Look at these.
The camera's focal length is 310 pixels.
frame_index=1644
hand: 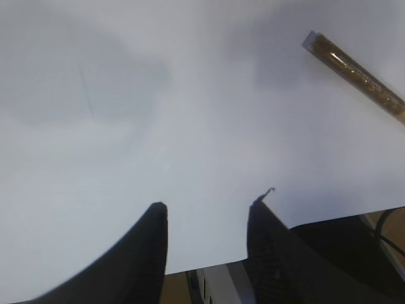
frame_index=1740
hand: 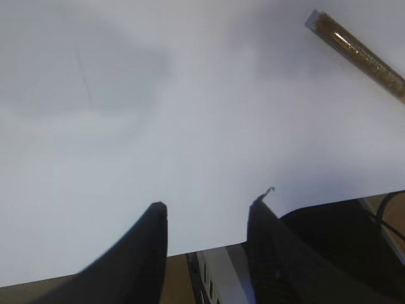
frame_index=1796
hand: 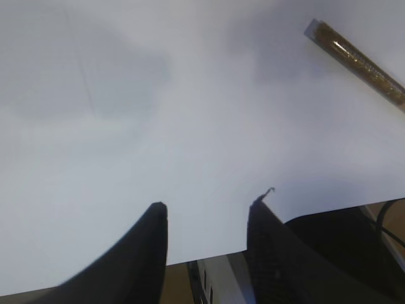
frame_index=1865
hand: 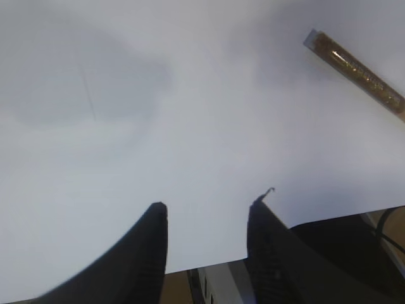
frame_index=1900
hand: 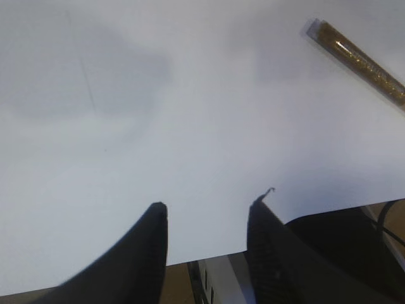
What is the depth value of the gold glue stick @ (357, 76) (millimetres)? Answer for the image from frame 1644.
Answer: 252
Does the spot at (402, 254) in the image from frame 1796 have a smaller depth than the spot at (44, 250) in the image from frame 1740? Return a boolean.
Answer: False
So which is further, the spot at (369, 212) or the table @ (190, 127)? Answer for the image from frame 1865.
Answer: spot at (369, 212)
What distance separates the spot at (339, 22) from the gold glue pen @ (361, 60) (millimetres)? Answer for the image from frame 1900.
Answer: 34
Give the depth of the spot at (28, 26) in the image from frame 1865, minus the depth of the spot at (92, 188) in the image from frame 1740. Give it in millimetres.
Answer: -34
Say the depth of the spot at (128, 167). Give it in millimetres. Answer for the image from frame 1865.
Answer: 256
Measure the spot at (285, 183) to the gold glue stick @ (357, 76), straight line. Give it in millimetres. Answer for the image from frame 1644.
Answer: 106
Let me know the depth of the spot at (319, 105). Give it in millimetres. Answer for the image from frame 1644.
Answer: 265
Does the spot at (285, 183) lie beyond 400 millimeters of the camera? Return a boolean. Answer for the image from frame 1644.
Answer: False
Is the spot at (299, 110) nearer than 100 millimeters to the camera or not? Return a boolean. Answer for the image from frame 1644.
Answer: False
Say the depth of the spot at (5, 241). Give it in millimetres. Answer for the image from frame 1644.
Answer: 257
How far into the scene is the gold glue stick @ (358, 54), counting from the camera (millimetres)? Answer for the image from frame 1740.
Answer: 244
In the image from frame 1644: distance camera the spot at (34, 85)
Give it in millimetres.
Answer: 234
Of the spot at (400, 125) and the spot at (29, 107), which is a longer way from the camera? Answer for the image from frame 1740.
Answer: spot at (400, 125)
